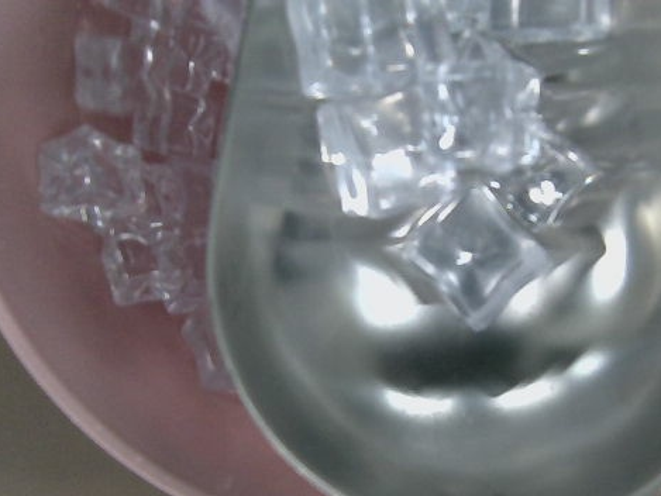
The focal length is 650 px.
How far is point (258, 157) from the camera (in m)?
0.161
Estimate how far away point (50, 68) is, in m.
0.168
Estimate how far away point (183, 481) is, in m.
0.143
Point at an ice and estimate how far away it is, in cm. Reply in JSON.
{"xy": [468, 245], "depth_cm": 16.3}
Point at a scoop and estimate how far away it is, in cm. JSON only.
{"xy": [509, 433], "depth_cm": 14.7}
